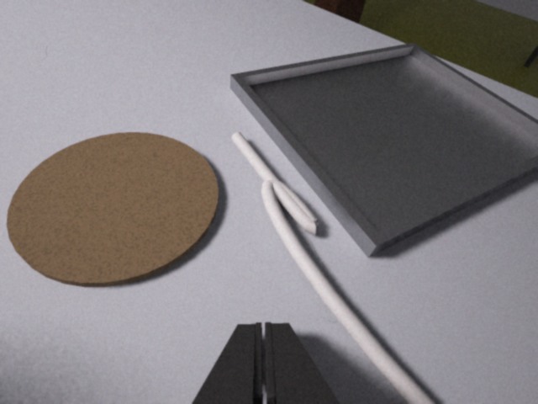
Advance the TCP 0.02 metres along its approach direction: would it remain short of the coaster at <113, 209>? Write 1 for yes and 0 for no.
1
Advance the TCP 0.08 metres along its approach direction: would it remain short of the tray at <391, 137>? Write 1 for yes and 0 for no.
1
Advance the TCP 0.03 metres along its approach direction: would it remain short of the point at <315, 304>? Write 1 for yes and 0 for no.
0
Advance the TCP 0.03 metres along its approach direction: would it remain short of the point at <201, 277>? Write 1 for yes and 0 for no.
0
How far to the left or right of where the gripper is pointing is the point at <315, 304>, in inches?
right: 0.8
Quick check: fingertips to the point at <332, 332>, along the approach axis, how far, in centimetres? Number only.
0.8
